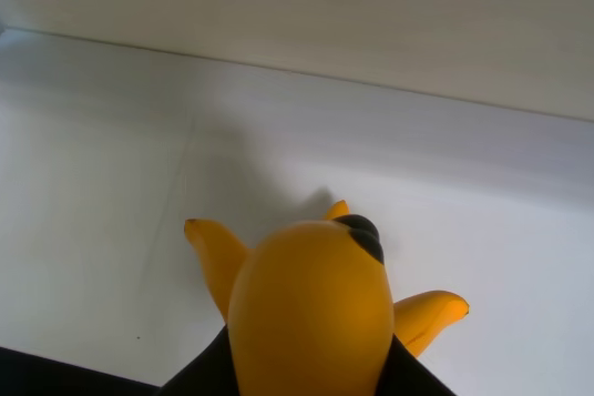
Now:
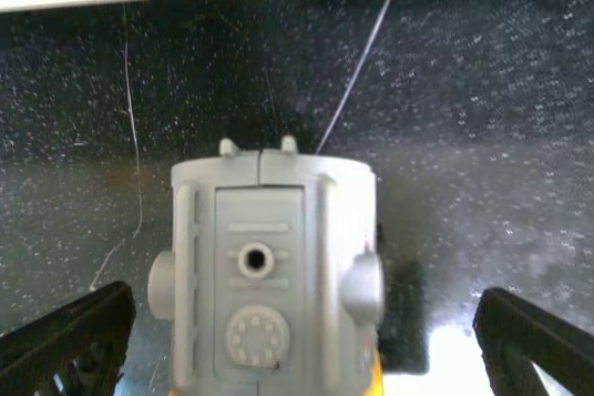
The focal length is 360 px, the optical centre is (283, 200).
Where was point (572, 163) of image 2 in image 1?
out of view
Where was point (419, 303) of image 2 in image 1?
out of view
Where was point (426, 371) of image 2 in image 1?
out of view
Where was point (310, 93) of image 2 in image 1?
out of view
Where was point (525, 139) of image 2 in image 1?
out of view
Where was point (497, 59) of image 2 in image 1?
out of view
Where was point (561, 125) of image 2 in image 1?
out of view
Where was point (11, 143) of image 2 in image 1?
out of view
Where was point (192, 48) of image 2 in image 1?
out of view
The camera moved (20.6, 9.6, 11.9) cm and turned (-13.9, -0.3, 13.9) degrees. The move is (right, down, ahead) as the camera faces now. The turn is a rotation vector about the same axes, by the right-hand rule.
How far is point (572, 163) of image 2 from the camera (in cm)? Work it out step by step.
In image 1: out of view, so can't triangulate
Depth ≈ 12.4 cm
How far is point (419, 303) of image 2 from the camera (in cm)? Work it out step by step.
In image 1: out of view, so can't triangulate
Depth ≈ 12.6 cm
